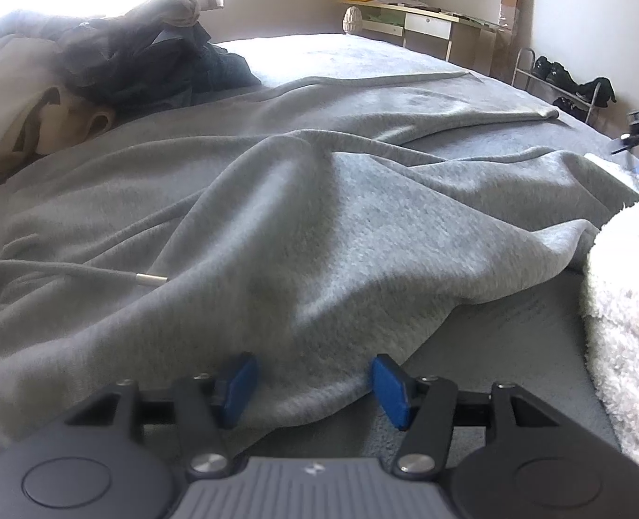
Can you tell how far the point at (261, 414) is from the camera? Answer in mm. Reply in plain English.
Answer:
Roughly 123 millimeters from the viewpoint.
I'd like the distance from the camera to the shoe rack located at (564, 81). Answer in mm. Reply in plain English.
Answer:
It's roughly 1240 millimeters from the lens.
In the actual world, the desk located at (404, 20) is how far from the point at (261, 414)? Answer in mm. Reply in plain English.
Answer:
About 1995 millimeters apart.
